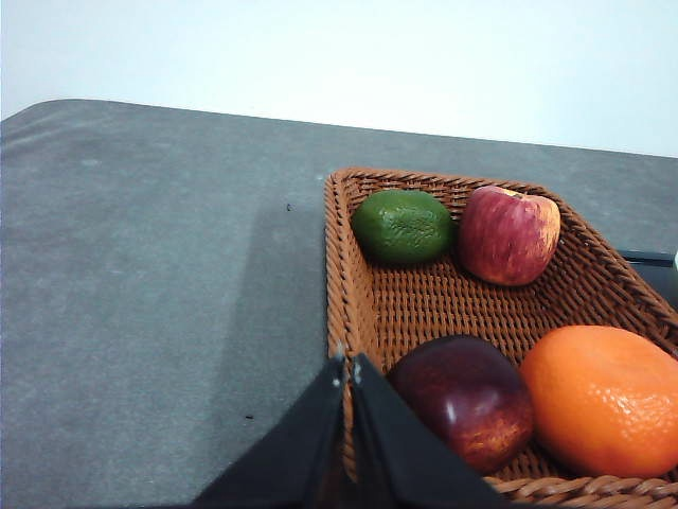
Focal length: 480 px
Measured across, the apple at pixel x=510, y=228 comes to 68 millimetres.
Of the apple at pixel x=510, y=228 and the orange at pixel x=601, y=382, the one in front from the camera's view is the orange.
